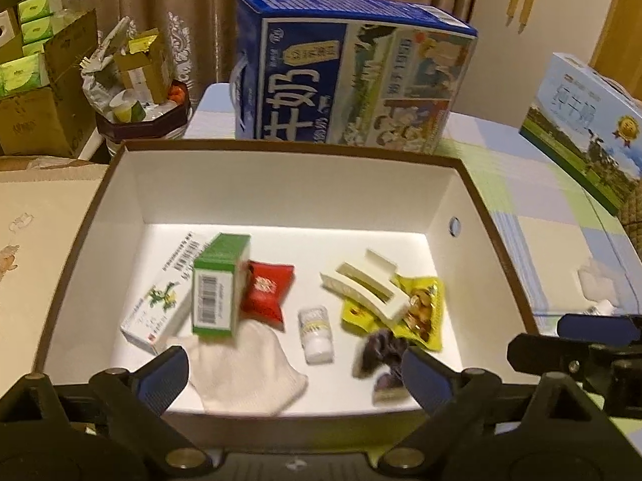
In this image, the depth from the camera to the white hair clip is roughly 350 millimetres.
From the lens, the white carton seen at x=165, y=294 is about 321 millimetres away.
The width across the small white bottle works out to 28 millimetres.
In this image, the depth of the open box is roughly 337 millimetres.
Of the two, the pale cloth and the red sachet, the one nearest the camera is the pale cloth.
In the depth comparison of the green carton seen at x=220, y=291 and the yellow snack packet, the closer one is the green carton.
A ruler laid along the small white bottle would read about 51 millimetres.
